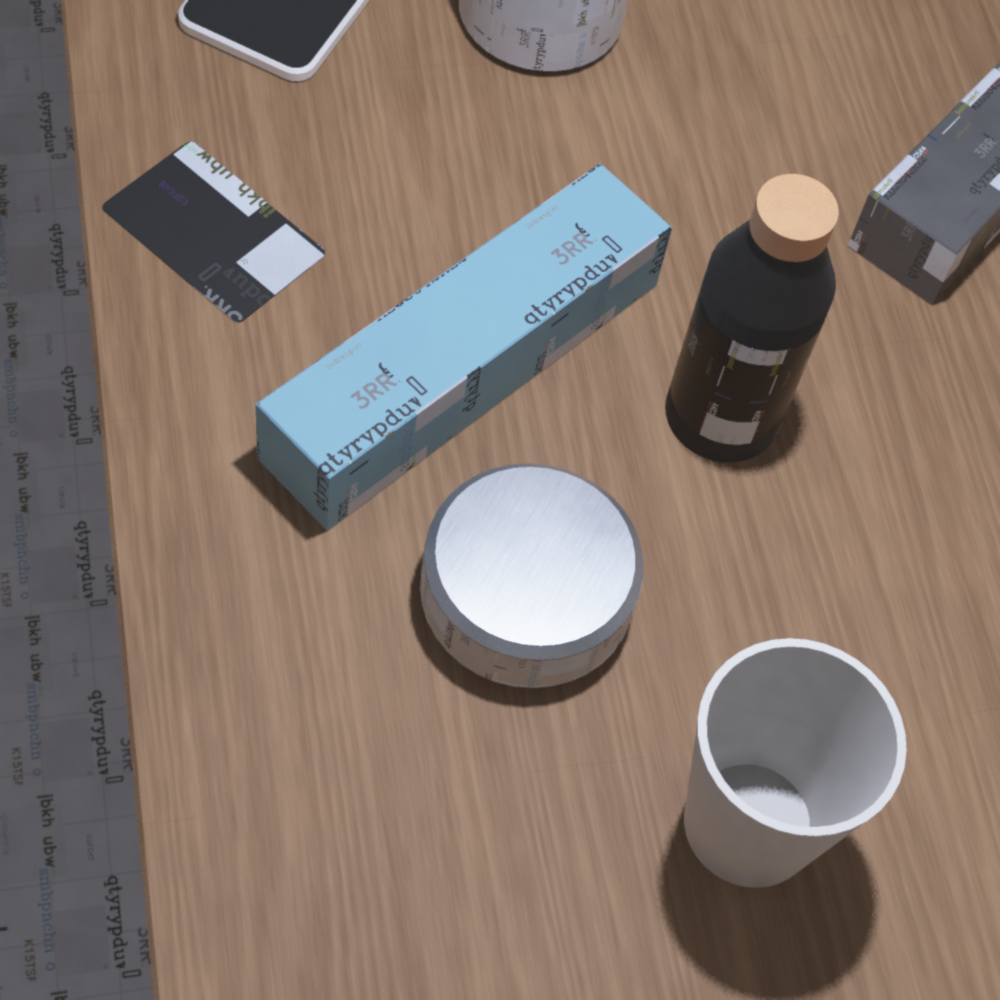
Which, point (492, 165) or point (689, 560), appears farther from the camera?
point (492, 165)

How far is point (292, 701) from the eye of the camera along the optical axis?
0.754 m

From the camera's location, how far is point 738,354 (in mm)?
757

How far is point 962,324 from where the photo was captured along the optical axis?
0.871m

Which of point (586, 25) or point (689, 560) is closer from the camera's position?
point (689, 560)

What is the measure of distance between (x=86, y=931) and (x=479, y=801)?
82.0 centimetres

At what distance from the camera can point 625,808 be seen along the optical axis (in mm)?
746

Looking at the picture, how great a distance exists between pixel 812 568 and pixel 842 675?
0.384 feet

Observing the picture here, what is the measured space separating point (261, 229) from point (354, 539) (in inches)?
6.19

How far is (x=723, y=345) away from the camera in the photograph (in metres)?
0.758

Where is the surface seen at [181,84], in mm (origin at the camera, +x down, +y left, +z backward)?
(-189, 145, -896)

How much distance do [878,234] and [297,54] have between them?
27.5 centimetres

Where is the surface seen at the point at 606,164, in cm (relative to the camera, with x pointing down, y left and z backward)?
(-15.2, -4.8, -89.6)

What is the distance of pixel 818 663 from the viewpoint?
2.274 ft

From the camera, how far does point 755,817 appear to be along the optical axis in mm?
655

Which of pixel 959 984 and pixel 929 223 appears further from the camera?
pixel 929 223

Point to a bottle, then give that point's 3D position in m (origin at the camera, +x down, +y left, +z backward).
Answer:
(755, 323), at (-0.066, -0.096, -0.738)

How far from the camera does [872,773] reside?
0.690 meters

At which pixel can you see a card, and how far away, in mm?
[214, 231], 857 mm
